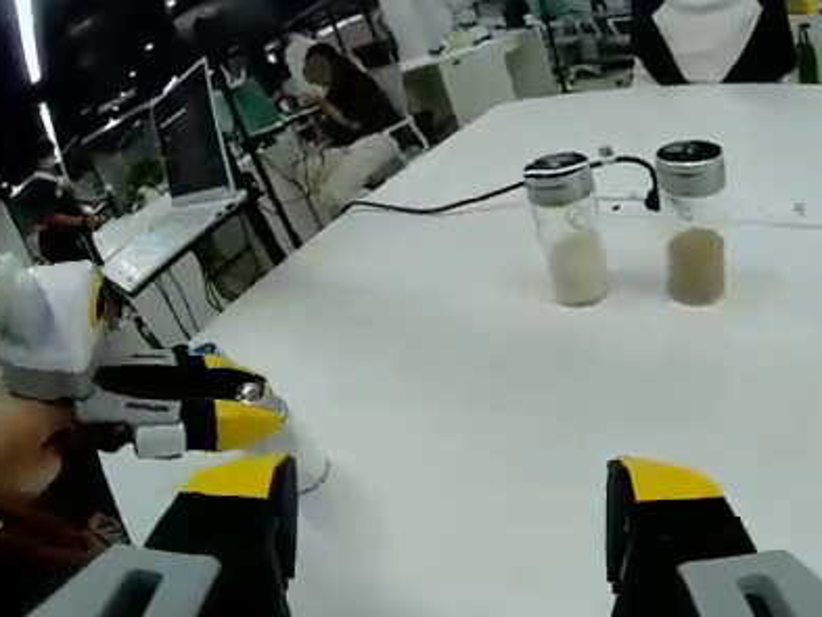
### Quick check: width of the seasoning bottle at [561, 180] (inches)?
1.9

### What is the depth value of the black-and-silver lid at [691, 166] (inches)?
10.5

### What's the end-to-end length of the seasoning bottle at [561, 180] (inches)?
5.0

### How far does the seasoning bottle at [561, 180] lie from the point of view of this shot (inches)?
12.4

